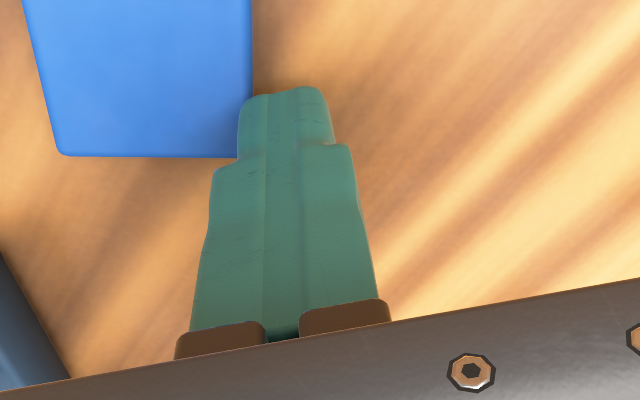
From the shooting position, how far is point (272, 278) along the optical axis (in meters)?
0.093

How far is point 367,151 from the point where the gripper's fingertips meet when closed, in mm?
26

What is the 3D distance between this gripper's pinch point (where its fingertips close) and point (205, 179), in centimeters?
3.3

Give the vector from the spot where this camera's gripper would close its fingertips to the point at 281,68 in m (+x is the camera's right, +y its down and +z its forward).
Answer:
(-0.003, -0.018, 0.001)

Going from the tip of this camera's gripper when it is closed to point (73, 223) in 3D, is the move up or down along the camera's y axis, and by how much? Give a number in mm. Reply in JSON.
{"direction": "down", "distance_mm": 22}

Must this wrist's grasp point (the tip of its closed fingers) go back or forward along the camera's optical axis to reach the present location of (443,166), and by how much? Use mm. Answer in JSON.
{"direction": "forward", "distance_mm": 21}

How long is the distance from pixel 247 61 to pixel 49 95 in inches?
1.88

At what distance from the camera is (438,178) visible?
0.577 feet

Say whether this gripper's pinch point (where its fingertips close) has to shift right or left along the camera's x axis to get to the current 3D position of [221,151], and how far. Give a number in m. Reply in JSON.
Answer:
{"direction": "left", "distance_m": 0.018}

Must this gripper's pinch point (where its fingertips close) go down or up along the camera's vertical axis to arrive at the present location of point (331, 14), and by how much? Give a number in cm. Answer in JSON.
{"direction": "up", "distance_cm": 2.9}

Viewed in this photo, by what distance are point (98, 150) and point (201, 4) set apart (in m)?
0.047

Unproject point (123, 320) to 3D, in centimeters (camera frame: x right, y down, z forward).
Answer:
(-6.6, 4.0, 20.3)

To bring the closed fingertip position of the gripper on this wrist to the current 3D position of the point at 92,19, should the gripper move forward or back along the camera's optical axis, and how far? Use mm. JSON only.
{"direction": "back", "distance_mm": 19}

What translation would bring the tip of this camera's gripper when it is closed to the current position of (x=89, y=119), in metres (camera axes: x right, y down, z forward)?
(-0.049, -0.004, -0.005)

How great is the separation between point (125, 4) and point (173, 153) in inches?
1.51

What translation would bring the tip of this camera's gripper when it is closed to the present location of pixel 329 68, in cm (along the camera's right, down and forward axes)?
(0.9, -1.8, 0.1)

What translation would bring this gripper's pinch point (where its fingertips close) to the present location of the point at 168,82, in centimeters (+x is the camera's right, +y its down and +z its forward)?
(-2.9, -1.3, -0.9)

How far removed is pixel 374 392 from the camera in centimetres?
6.1

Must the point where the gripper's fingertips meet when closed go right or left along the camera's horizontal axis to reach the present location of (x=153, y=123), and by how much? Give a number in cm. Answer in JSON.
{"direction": "left", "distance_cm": 3.4}

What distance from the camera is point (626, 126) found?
16.9 centimetres
